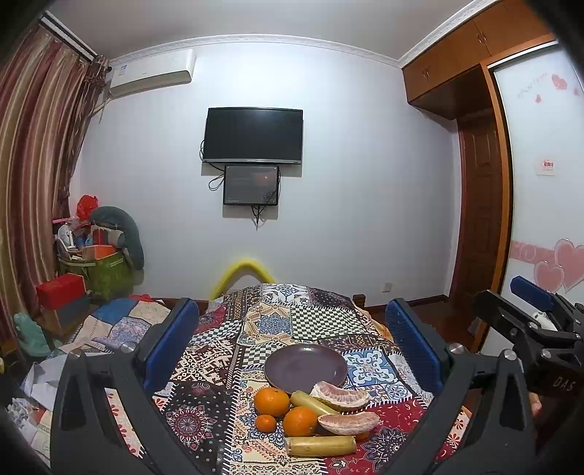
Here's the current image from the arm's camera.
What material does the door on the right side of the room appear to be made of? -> The door appears to be made of wood.
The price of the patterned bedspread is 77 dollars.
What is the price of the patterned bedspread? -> The price of the patterned bedspread is 77 dollars.
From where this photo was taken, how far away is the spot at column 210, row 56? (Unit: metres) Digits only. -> 1.384
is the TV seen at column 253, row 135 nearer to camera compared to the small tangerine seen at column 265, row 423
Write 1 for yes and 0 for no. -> 0
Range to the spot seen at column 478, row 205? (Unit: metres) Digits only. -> 1.590
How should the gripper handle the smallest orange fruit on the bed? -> It should close gently around the fruit, using only light force so as not to bruise it.
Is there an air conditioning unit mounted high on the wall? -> Yes, an air conditioning unit is mounted high on the wall at the left.
